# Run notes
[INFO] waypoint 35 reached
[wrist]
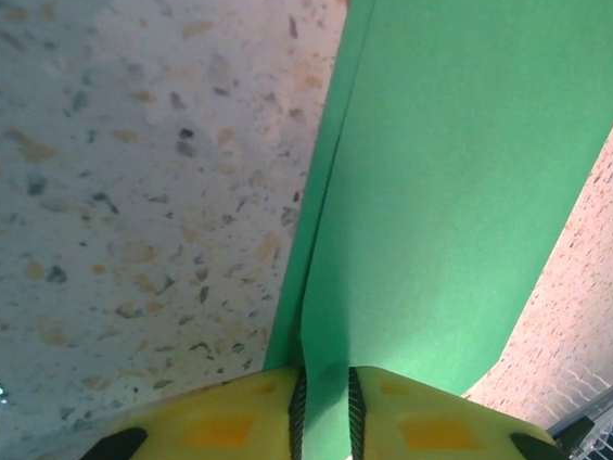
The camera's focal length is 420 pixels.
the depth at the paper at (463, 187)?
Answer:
3.6 inches
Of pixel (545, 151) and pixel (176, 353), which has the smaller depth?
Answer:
pixel (176, 353)
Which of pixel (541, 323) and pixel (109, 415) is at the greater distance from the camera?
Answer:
pixel (541, 323)
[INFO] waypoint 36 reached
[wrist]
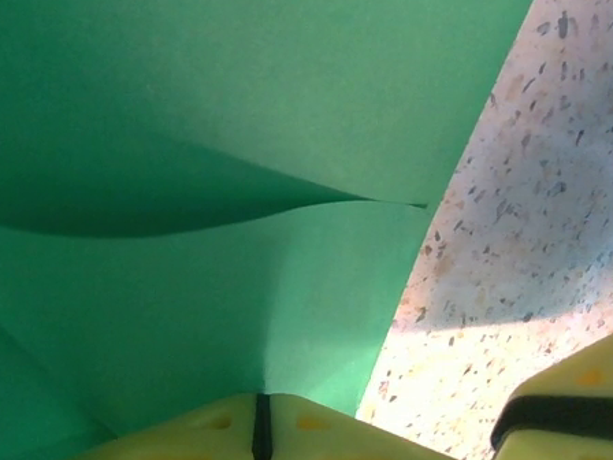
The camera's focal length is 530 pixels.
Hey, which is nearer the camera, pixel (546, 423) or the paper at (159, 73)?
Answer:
the paper at (159, 73)
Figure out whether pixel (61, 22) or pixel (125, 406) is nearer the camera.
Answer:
pixel (61, 22)
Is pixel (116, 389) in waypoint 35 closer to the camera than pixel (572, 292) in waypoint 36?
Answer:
yes
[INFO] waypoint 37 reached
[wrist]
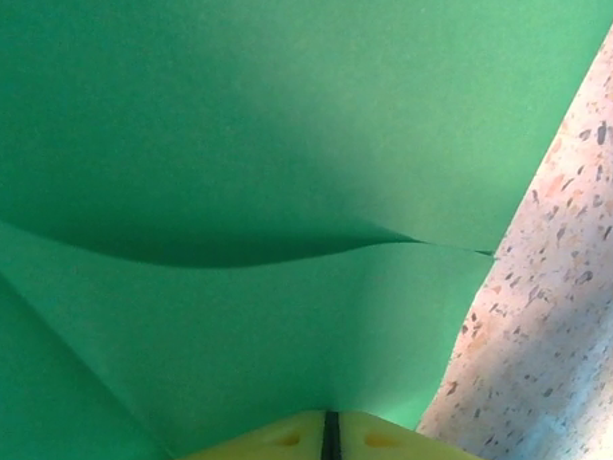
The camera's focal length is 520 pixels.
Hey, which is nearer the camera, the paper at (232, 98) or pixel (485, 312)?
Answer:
the paper at (232, 98)
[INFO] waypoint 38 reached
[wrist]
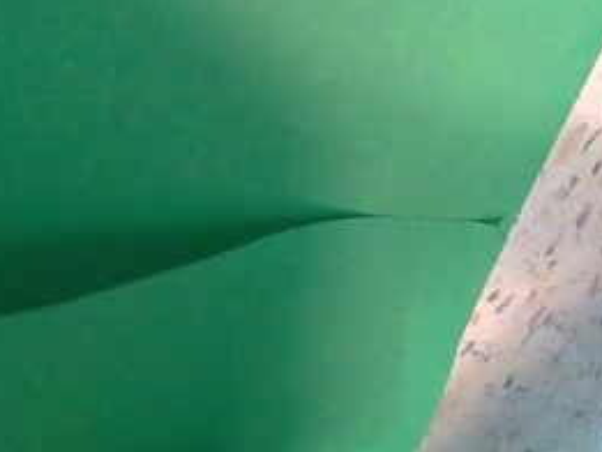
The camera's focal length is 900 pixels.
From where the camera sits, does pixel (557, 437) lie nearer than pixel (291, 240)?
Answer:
no
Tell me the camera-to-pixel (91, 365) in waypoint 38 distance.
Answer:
2.9 inches
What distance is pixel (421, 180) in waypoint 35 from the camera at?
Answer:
3.2 inches
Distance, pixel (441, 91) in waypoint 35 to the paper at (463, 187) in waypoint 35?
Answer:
1.0 inches
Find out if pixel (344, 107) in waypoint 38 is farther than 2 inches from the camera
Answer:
yes
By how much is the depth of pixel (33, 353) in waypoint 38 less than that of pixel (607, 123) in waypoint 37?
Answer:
1.3 inches
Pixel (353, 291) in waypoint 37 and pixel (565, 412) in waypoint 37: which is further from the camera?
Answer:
pixel (565, 412) in waypoint 37
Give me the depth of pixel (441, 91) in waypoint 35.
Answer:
2.9 inches
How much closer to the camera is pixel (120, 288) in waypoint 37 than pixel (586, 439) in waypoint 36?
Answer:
1.2 inches
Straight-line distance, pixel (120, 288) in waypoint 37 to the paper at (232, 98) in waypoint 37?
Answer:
1.0 inches
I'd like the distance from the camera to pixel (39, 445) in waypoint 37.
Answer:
2.5 inches
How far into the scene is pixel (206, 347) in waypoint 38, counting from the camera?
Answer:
3.2 inches
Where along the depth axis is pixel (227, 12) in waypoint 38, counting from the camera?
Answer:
2.7 inches
